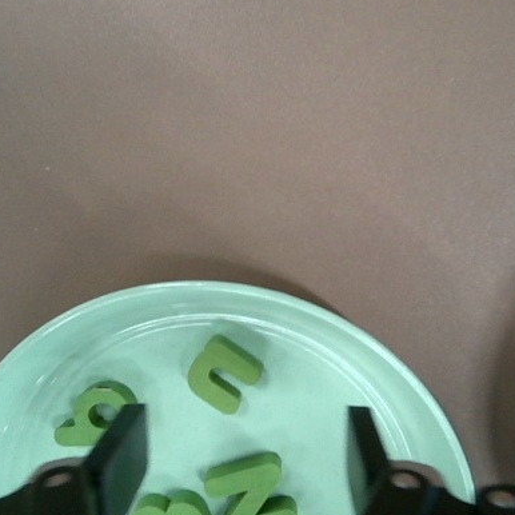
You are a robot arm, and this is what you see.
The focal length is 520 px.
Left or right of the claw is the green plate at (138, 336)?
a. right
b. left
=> b
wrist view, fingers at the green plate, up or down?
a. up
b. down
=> a
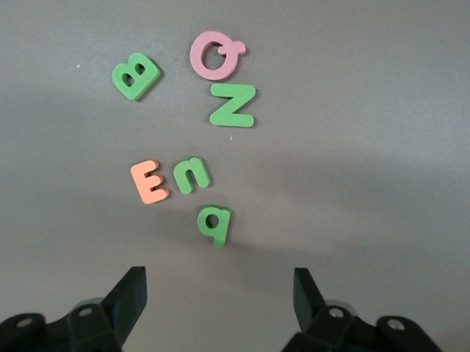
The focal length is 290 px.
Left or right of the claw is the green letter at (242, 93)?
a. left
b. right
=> b
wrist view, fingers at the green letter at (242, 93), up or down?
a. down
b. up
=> b
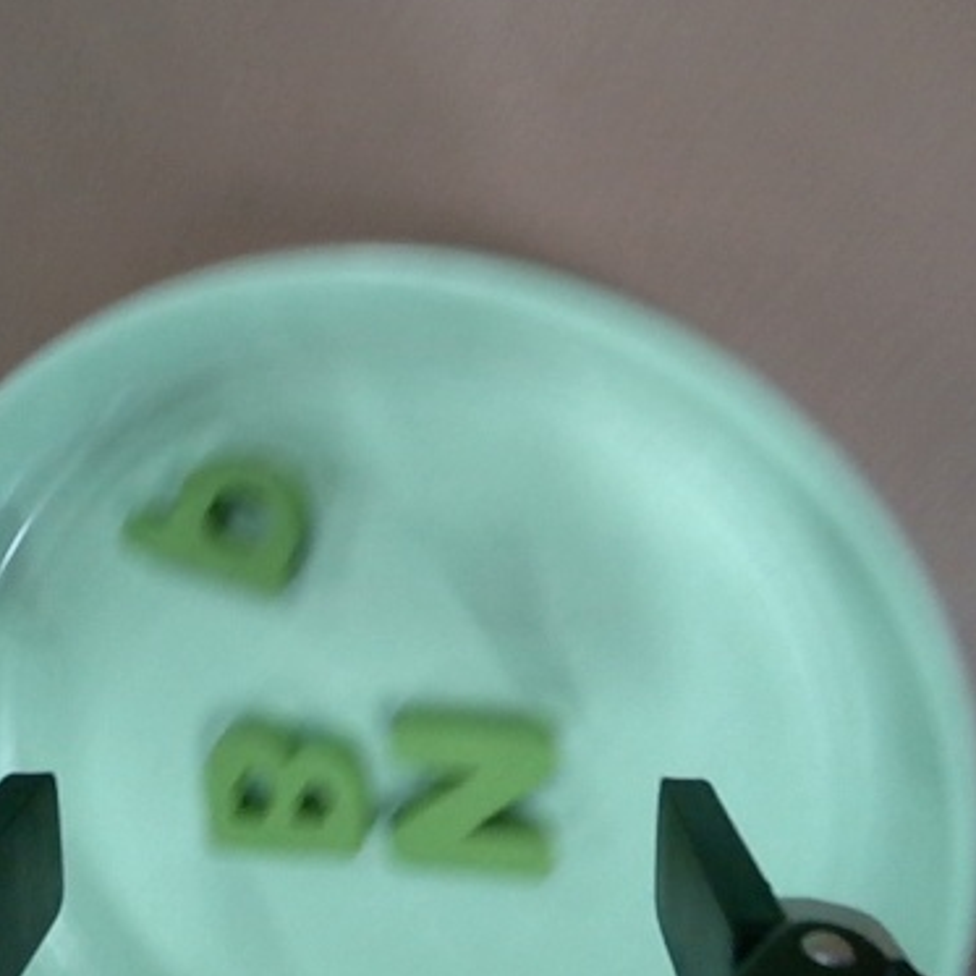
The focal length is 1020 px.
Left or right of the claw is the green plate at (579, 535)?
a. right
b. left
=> a
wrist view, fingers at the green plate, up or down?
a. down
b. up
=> b
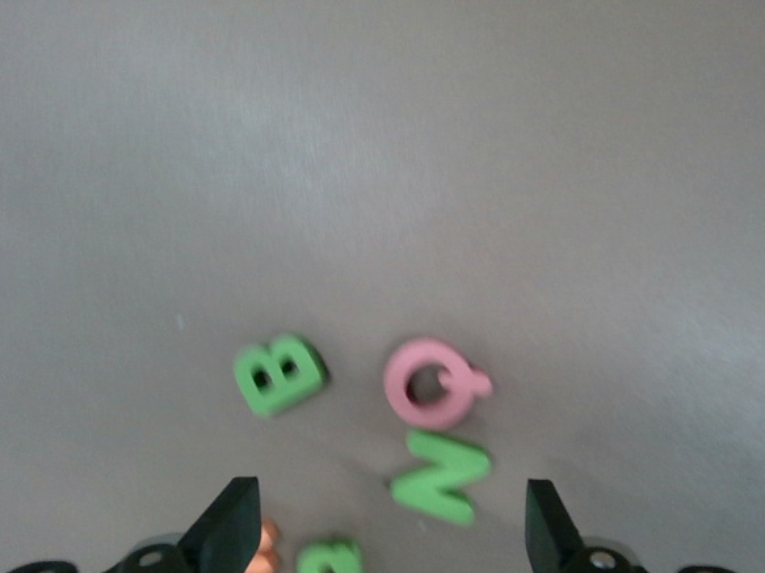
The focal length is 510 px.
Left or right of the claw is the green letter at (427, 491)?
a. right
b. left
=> a
